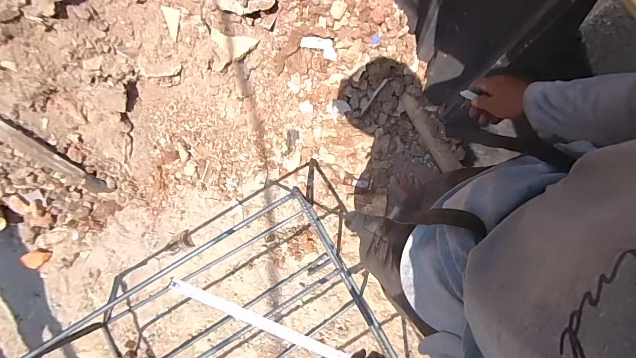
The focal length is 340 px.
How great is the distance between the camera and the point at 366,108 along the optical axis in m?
1.158

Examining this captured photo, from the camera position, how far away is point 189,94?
1.108m

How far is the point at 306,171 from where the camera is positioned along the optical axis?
1.212 metres

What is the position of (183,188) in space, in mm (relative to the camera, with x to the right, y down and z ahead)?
(-490, 35, 1214)

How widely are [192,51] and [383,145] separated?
692 mm

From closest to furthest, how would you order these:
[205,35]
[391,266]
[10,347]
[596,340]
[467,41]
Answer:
[596,340]
[391,266]
[467,41]
[205,35]
[10,347]

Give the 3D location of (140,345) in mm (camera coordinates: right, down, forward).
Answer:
(-602, 568, 1129)

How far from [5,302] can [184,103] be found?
92.1cm

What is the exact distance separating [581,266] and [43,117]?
1.366 meters

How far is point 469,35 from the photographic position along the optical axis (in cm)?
83.2

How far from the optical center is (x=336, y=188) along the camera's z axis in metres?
1.212

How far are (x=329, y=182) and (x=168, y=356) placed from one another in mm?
808

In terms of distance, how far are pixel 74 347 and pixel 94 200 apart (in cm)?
49.4

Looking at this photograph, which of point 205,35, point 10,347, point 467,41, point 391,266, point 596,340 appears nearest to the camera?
point 596,340

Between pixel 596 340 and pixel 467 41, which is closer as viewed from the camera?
pixel 596 340

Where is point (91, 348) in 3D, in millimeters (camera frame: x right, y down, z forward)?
(-767, 575, 1119)

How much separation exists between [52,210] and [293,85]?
95.1 centimetres

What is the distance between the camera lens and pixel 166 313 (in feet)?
3.790

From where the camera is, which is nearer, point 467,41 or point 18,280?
point 467,41

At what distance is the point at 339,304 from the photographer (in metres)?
1.163

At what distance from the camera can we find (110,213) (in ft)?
3.925

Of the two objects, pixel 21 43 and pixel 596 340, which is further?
pixel 21 43

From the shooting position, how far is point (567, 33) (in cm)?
57.1
